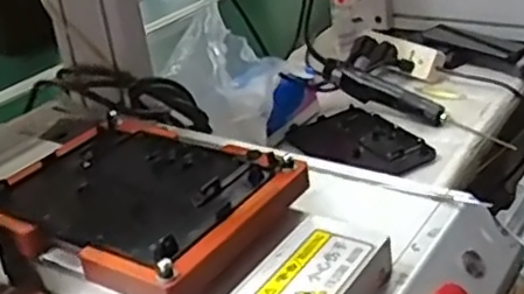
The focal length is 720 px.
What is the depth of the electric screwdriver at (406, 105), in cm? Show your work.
Opposite edges: (321, 68), (516, 149)
Physical size across the line of sight ≈ 30.7 cm
Apparent size = √((516 - 321)² + (149 - 68)²) = 211 px
Distance from the camera = focal length · physical size / apparent size = 720 · 30.7 / 211 = 104.8 cm
